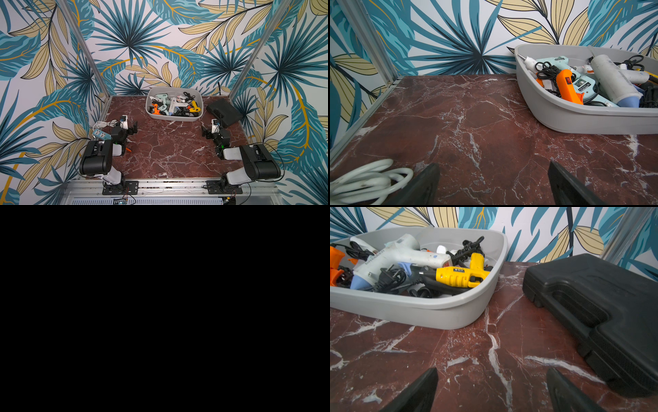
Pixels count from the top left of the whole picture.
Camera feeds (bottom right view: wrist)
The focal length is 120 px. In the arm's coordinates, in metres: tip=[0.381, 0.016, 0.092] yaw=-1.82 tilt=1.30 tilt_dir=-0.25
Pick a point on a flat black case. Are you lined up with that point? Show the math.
Flat black case: at (596, 306)
Where the gripper would land, going straight down: (492, 399)
Error right in the picture ≈ 0.158 m
Error up in the picture ≈ 0.095 m
Picture right, in the arm's axes = (cos(yaw), sin(yaw)) = (cos(-1.82), sin(-1.82)) = (-0.247, -0.969)
Picture up, in the arm's axes = (-sin(yaw), cos(yaw)) = (0.969, -0.247)
Move = error right * picture right + error up * picture up = 0.158 * (-0.247, -0.969) + 0.095 * (0.969, -0.247) = (0.053, -0.177) m
Target = tip + move = (0.381, 0.016) + (0.053, -0.177) = (0.434, -0.161) m
Length of the move = sqrt(0.053^2 + (-0.177)^2) = 0.185 m
Lined up (within 0.02 m)? 0.185 >= 0.02, so no
